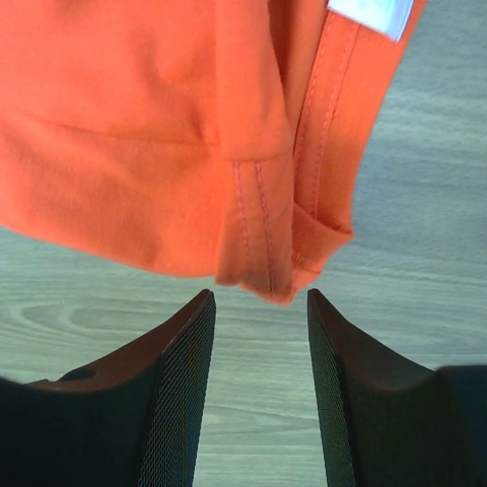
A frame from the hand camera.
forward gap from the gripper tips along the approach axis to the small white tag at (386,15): 4.9 cm
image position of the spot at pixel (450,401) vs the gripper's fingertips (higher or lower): lower
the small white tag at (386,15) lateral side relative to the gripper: right
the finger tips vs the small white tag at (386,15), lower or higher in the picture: lower
